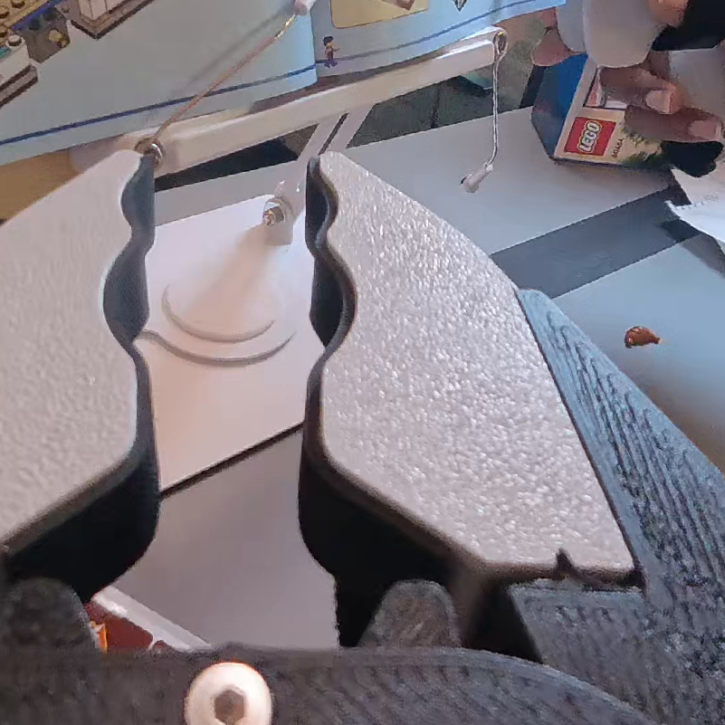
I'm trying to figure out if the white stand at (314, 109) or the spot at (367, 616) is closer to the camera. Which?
white stand at (314, 109)

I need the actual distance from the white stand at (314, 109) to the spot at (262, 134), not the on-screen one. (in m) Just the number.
0.025

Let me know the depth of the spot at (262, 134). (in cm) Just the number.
23.5

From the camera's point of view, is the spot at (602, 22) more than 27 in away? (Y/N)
N

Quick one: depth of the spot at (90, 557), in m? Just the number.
0.073

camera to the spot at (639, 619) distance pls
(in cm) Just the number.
7.0

